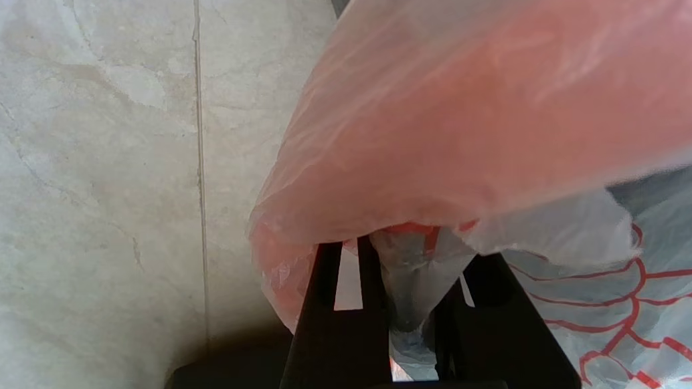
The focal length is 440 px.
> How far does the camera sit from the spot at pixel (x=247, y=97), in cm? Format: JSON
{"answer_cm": 36.3}
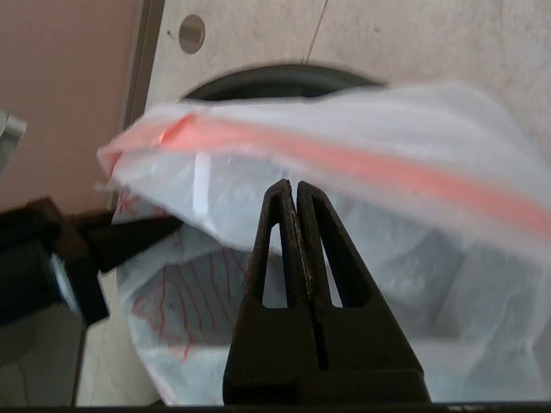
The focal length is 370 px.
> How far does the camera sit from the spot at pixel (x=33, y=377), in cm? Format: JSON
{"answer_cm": 101.6}
